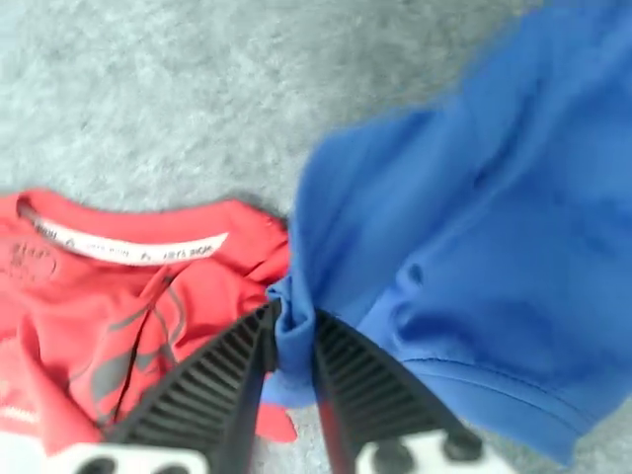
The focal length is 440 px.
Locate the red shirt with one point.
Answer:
[109,295]

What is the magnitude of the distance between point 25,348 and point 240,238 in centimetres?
12.1

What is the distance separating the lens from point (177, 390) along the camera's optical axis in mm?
93

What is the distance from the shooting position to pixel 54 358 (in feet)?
0.737

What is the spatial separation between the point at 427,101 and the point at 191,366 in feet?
0.558

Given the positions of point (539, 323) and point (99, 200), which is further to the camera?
point (99, 200)

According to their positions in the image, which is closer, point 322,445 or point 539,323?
point 539,323

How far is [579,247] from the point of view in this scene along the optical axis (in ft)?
0.636

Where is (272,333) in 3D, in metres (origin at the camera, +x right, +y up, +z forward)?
(-0.011, -0.025, 0.119)

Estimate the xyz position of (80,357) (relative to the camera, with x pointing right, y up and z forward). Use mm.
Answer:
(-117, -60, 225)

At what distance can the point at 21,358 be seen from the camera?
225 mm

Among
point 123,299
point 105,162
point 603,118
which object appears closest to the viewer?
point 603,118

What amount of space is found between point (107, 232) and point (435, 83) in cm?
18.5

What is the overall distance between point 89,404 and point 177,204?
108 millimetres

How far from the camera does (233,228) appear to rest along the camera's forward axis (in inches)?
8.80

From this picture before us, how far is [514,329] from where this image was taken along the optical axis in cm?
19.5

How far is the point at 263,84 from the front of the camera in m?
0.219

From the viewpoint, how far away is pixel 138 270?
234mm
